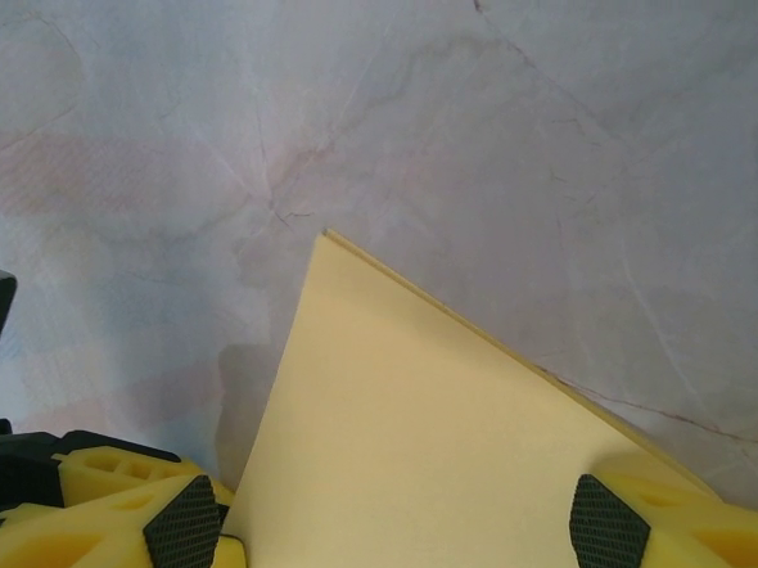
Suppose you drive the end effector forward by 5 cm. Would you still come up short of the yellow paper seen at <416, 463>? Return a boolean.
False
